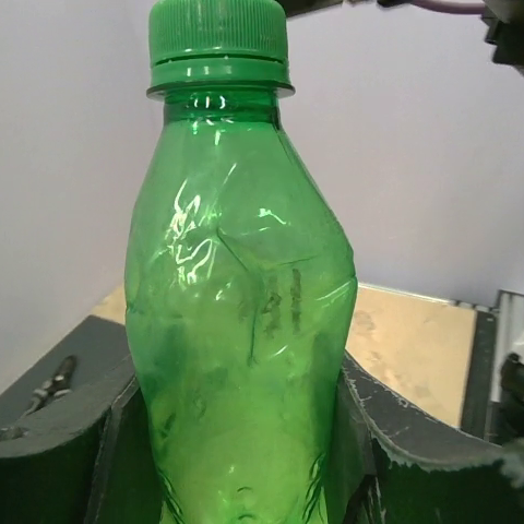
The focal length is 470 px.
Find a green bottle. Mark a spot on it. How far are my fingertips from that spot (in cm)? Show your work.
Where the fingertips would meet: pixel (249, 342), depth ~ 14.8 cm
Green bottle: pixel (240, 274), depth ~ 9.3 cm
Forward = object depth - fingertip depth = 9.3 - 14.8 = -5.5 cm
Right of the fingertips ~ 0.1 cm
Down from the fingertips ~ -2.2 cm
Distance = sqrt(forward**2 + right**2 + down**2) = sqrt((-5.5)**2 + 0.1**2 + (-2.2)**2) = 5.9 cm
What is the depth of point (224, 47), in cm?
9.2
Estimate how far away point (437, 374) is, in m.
0.749
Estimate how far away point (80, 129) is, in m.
0.812
